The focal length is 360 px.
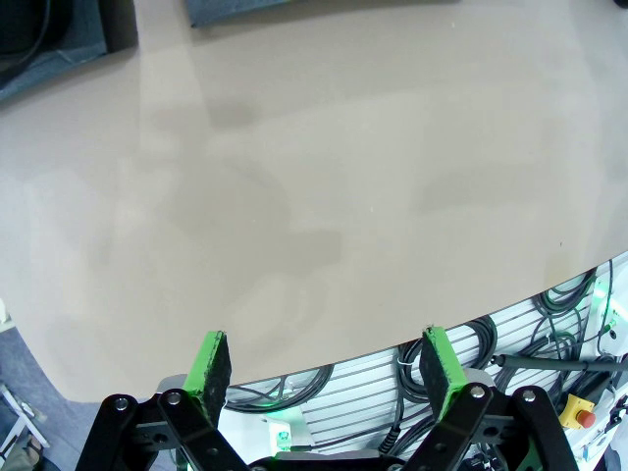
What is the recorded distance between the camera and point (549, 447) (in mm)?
66

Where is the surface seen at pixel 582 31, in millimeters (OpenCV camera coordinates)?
(278, -213, 242)

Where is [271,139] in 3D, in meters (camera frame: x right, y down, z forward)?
(-0.031, -0.073, 0.254)

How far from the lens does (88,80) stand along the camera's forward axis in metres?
0.22

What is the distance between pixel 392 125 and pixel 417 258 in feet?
0.38

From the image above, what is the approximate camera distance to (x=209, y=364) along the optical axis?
0.388ft

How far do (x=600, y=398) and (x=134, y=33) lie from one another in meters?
1.12

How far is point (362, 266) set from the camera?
0.975ft

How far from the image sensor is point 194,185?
10.19 inches

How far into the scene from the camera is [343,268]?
296mm

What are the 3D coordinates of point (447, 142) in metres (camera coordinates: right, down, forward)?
(0.110, -0.078, 0.270)

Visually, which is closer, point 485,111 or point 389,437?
point 485,111

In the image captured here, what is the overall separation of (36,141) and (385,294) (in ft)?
1.10

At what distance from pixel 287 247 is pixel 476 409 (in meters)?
0.21

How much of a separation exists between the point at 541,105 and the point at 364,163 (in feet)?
0.60

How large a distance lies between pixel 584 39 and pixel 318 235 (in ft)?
1.14

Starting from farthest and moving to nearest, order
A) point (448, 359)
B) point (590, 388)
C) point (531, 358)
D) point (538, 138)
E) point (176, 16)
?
point (590, 388) → point (531, 358) → point (538, 138) → point (176, 16) → point (448, 359)

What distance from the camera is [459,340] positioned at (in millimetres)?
520

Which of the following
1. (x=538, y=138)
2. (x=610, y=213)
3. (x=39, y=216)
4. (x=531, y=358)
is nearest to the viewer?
(x=39, y=216)

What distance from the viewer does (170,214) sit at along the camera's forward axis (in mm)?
264

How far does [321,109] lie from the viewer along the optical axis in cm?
25.1

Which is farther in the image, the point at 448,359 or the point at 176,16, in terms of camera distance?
the point at 176,16

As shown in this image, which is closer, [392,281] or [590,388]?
[392,281]
